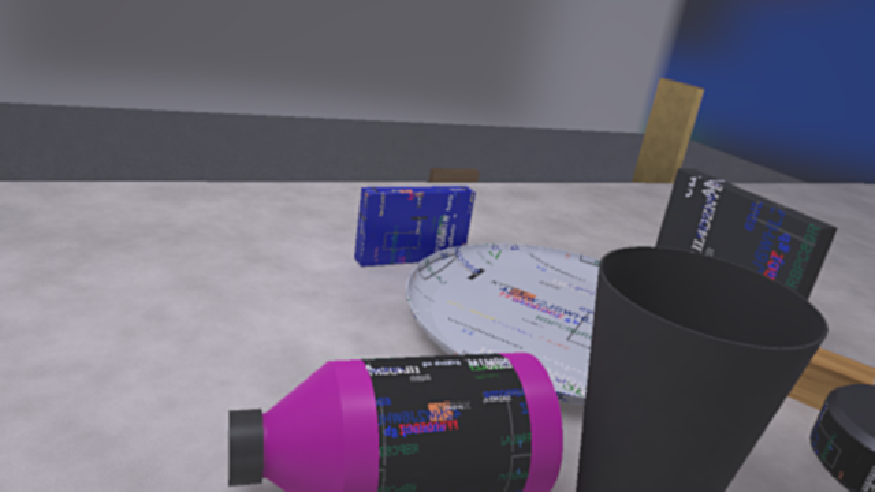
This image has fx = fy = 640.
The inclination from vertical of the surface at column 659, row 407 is 8°.
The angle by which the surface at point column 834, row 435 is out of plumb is 0°.
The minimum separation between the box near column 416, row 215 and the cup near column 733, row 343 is 0.239 m.
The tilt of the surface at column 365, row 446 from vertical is 35°.
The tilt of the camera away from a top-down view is 68°.
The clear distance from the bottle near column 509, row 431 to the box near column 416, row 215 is 0.206 m.
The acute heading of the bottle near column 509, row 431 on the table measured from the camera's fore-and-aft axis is 69°.
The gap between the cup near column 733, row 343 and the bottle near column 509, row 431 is 0.014 m.
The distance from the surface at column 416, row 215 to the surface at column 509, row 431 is 0.276 m.
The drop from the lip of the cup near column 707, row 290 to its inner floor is 0.116 m.
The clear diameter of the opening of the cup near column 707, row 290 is 0.087 m.
